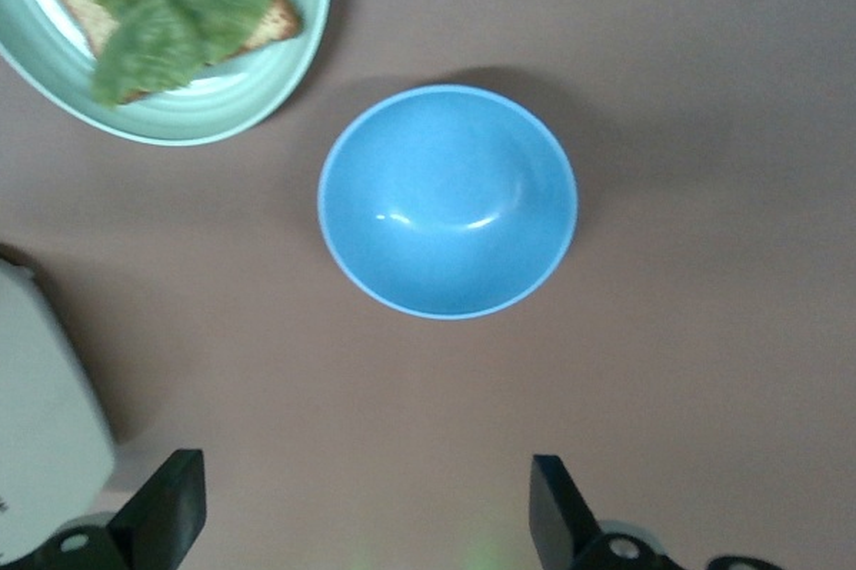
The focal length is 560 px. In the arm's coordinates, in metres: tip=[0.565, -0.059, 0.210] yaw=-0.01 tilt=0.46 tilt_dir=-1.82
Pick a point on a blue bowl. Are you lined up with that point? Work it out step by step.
Blue bowl: pixel (448, 189)
Going straight down, the gripper lands at: (422, 210)
Offset right in the picture ≈ 0.015 m
Offset up in the picture ≈ 0.014 m
Picture right, in the arm's axes = (cos(yaw), sin(yaw)) = (cos(-0.01), sin(-0.01)) = (1.000, -0.010)
Picture up, in the arm's axes = (-sin(yaw), cos(yaw)) = (0.010, 1.000)
Move = offset right × picture right + offset up × picture up = 0.015 × (1.000, -0.010) + 0.014 × (0.010, 1.000) = (0.015, 0.014) m
Target = tip + move = (0.565, -0.059) + (0.015, 0.014) = (0.580, -0.045) m
Length of the move = √(0.015² + 0.014²) = 0.021 m
Lined up (within 0.02 m)? 0.021 ≥ 0.02, so no
